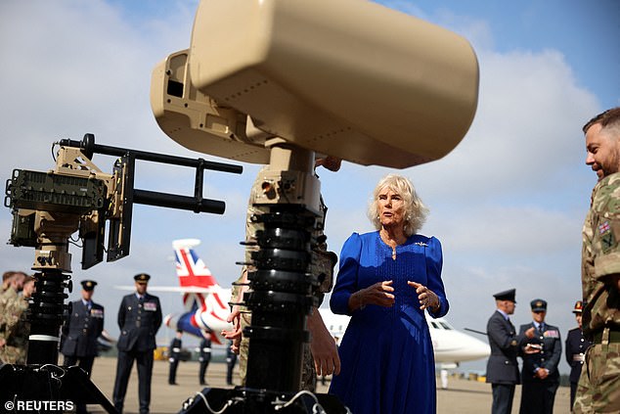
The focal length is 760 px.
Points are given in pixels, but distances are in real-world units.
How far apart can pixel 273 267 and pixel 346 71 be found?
622mm

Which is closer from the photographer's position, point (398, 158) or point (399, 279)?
point (398, 158)

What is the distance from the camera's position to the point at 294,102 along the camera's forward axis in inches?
84.9

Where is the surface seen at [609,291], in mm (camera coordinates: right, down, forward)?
(984, 276, 2480)

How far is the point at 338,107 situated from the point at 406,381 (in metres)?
2.01

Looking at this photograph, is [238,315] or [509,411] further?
[509,411]

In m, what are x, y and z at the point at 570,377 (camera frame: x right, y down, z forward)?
(3.58, 2.33, 10.37)

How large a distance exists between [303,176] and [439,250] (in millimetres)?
1855

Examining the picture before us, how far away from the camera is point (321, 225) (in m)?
2.73

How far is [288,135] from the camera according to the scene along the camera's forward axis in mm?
2373

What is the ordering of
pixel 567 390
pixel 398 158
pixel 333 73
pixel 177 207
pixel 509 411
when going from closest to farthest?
1. pixel 333 73
2. pixel 398 158
3. pixel 177 207
4. pixel 509 411
5. pixel 567 390

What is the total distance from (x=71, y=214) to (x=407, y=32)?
126 inches

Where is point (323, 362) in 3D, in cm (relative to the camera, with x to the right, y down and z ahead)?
(6, 68, 329)

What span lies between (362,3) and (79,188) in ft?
9.28

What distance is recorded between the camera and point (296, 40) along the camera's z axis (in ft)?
6.57

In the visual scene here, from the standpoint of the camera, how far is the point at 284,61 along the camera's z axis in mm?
2006

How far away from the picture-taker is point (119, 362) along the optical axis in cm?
1147

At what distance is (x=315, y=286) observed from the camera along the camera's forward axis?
2.36m

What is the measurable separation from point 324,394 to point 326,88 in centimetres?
95

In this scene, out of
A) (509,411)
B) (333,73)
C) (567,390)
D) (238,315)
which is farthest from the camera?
(567,390)

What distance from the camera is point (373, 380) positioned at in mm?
3754

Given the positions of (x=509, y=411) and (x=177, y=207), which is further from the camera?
(x=509, y=411)

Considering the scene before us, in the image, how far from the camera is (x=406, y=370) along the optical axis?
3750 millimetres
